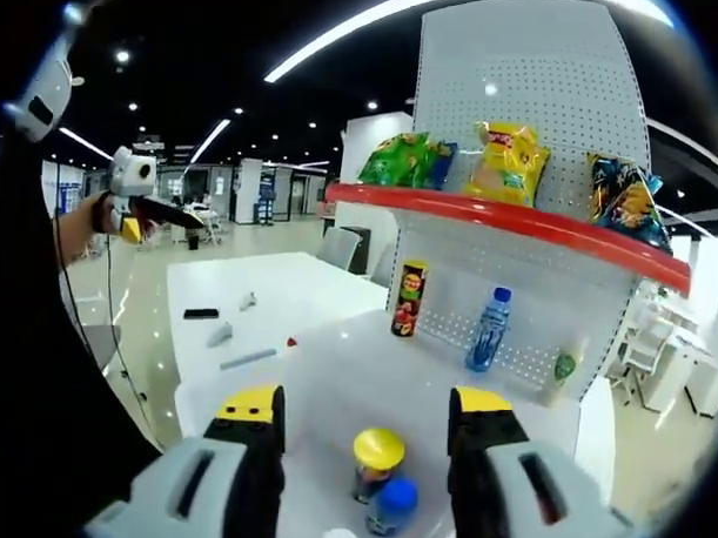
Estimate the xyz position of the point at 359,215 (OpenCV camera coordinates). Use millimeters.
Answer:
(-1, -753, 3435)

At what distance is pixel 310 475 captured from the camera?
366 millimetres

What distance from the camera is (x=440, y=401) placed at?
16.72 inches

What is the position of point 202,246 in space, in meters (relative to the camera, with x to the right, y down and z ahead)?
(-3.554, -0.521, 4.817)

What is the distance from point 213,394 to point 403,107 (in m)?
3.79

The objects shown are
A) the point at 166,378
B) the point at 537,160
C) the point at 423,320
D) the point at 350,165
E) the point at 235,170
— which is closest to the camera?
the point at 537,160

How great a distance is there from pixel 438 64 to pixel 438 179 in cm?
43.1

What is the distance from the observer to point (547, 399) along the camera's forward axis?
37.1 cm

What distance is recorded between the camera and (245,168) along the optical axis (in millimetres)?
6256

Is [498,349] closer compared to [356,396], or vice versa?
[356,396]

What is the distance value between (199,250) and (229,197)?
2.73 meters

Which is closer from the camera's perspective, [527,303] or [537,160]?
[537,160]

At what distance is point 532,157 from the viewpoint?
0.36 meters

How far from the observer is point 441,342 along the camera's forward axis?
64.4 centimetres

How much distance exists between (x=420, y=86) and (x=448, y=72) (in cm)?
11.4

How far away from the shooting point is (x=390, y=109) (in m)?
3.12

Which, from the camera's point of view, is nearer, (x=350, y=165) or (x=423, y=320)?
(x=423, y=320)

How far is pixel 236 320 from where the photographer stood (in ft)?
3.02

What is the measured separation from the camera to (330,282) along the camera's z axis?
1.50m

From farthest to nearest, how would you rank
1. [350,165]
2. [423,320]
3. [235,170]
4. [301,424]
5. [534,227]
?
1. [235,170]
2. [350,165]
3. [423,320]
4. [301,424]
5. [534,227]

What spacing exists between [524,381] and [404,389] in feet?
1.04

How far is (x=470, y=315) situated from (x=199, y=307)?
3.587ft

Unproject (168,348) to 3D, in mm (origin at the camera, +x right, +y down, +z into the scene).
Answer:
(-1712, 706, 1653)
